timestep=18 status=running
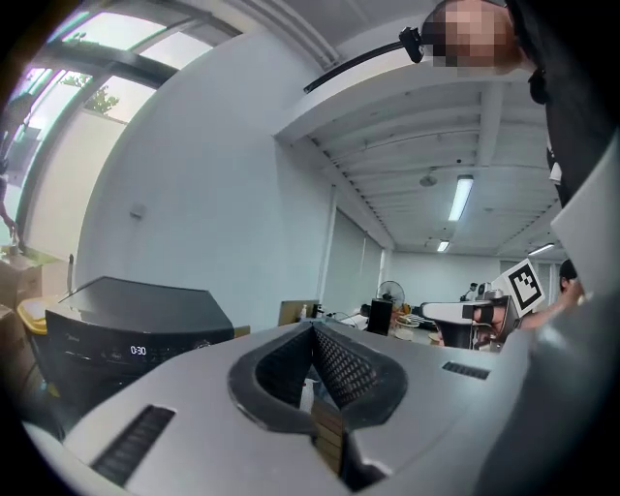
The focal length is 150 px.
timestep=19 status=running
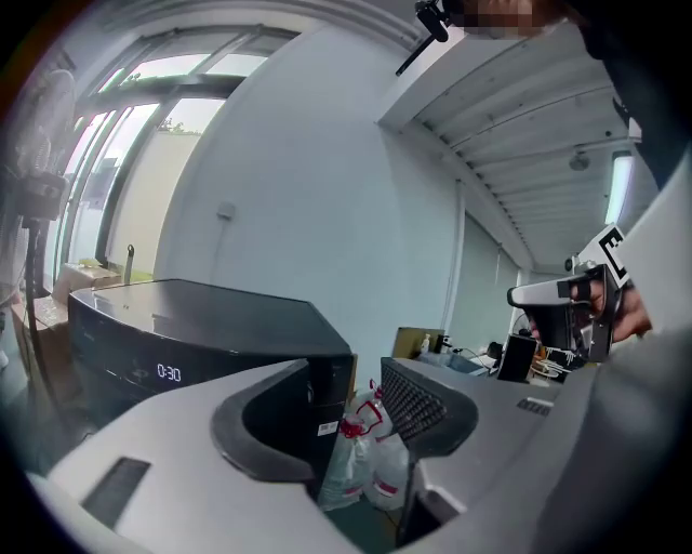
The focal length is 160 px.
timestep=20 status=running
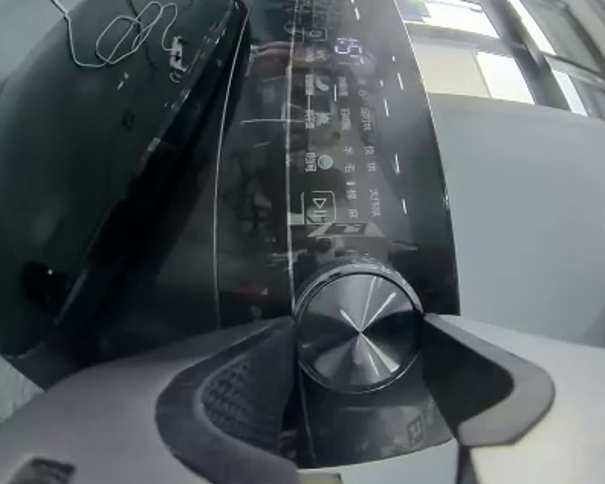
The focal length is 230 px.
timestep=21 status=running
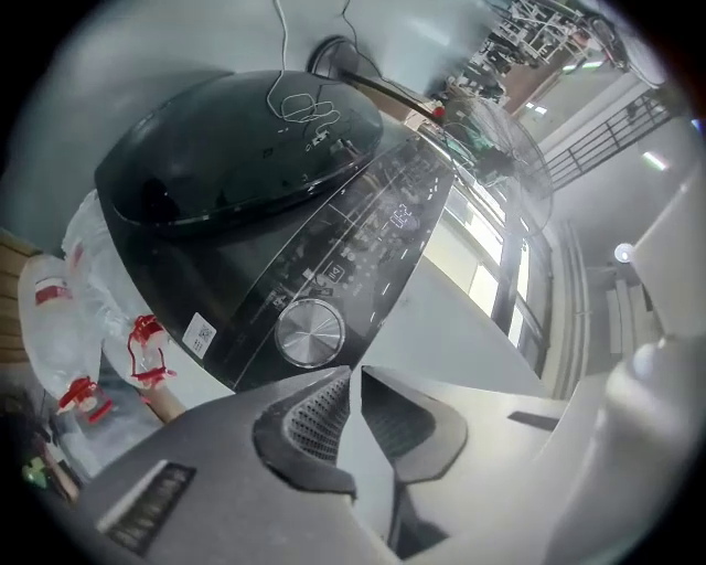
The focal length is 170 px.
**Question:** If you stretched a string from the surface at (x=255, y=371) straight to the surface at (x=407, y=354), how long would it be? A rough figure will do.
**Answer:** Approx. 99 cm.

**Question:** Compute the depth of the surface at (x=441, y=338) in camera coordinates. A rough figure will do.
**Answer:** Approx. 104 cm.

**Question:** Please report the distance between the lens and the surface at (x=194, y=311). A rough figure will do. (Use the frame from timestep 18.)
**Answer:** Approx. 46 cm.

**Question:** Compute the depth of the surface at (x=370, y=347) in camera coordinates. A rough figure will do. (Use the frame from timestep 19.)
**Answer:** Approx. 116 cm.

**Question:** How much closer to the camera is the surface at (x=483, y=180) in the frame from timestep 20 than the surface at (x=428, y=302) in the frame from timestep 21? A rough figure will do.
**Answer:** 28 cm.

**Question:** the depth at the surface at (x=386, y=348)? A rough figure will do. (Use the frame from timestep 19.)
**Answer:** Approx. 122 cm.

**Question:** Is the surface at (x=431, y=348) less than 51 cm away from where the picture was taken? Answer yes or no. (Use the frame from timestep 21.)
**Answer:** No.

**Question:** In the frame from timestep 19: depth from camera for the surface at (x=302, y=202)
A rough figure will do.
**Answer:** Approx. 90 cm.

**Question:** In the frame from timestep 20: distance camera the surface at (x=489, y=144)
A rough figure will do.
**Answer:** Approx. 79 cm.

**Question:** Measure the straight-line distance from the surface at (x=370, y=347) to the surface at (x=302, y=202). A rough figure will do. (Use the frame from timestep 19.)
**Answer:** Approx. 110 cm.

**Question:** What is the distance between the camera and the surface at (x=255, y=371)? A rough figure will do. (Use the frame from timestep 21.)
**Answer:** Approx. 13 cm.

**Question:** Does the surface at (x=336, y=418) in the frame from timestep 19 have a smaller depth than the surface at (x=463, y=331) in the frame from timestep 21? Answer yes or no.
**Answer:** Yes.

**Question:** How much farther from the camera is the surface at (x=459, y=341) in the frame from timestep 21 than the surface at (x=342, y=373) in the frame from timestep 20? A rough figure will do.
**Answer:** 99 cm.

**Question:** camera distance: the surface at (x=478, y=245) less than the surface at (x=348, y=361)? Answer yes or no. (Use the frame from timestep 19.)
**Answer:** No.

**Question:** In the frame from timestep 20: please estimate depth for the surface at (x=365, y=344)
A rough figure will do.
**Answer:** Approx. 8 cm.

